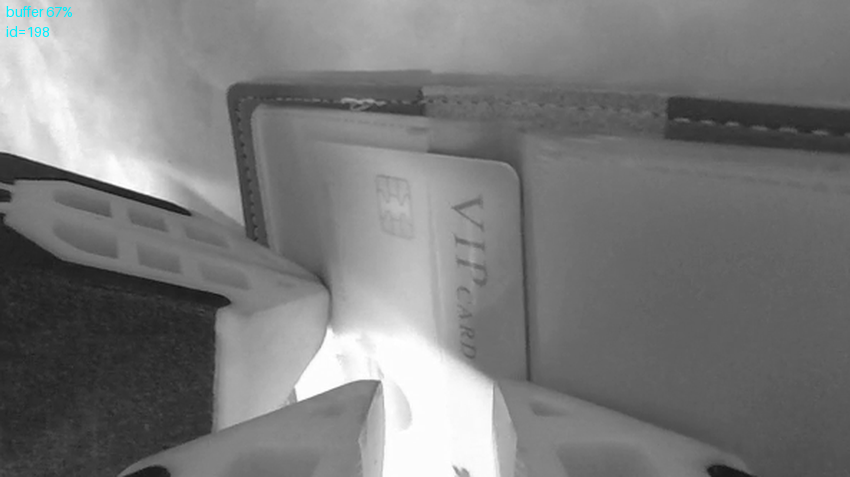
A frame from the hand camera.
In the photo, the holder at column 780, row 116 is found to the right of the gripper.
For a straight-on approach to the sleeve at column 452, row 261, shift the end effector 0.2 cm to the right and 1.7 cm up.
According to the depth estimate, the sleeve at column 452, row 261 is 10.2 cm from the camera.
